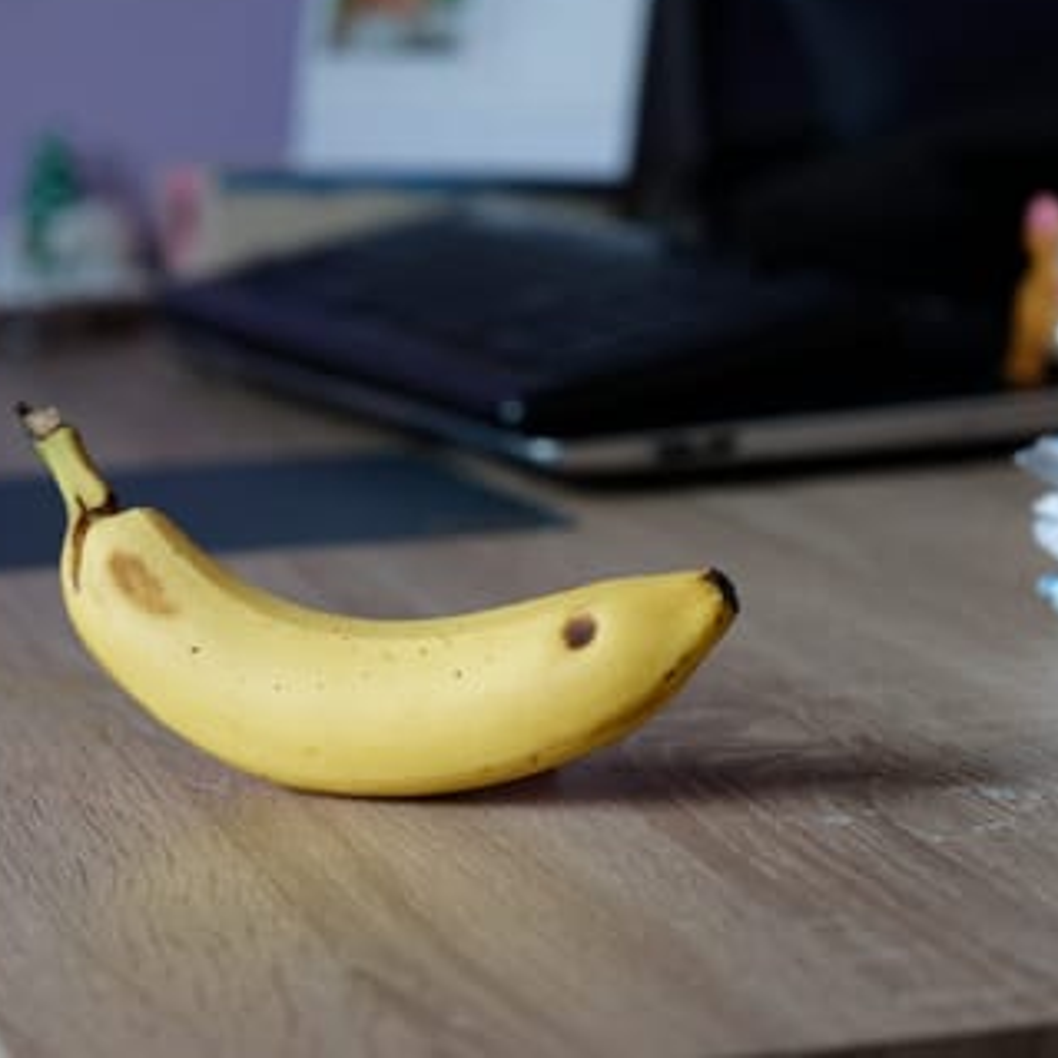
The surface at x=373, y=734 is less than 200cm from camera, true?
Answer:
Yes
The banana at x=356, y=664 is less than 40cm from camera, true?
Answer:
No
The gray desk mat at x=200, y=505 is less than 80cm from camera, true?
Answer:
No
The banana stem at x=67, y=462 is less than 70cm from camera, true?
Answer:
No
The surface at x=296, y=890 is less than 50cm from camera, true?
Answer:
No
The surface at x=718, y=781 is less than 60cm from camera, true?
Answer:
No
